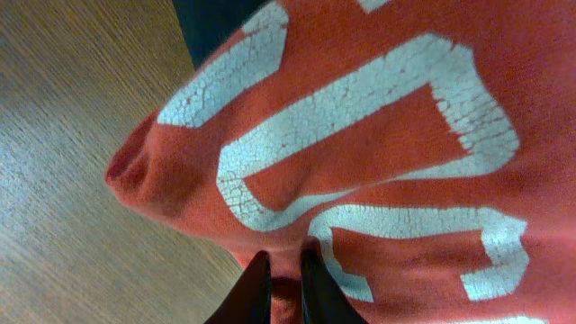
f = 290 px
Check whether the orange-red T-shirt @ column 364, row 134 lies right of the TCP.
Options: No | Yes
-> Yes
